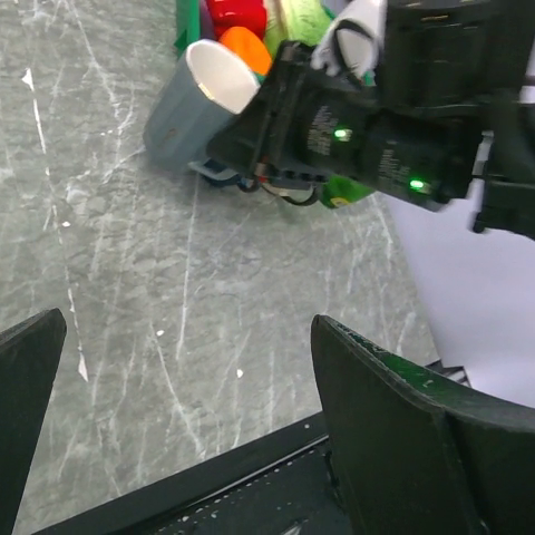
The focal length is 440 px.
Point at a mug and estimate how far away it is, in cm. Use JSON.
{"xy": [198, 94], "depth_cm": 35.8}
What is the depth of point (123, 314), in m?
0.429
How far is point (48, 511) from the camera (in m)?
0.343
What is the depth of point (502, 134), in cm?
21.5
